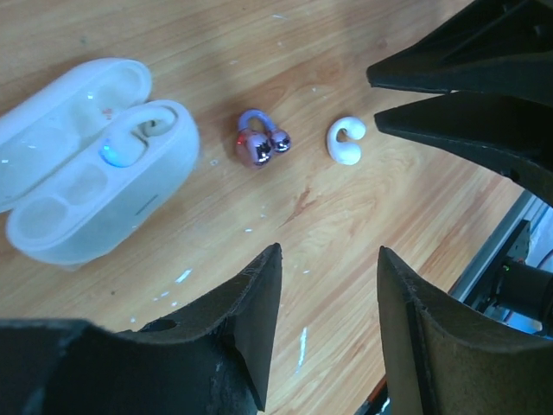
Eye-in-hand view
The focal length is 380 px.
the white earbud at pixel column 345, row 151 forward offset from the fingertips along the approach axis	83 mm
distance from fingertips to the white charging case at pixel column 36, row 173	101 mm
the white case lid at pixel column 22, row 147 horizontal offset from tool tip	92 mm to the left
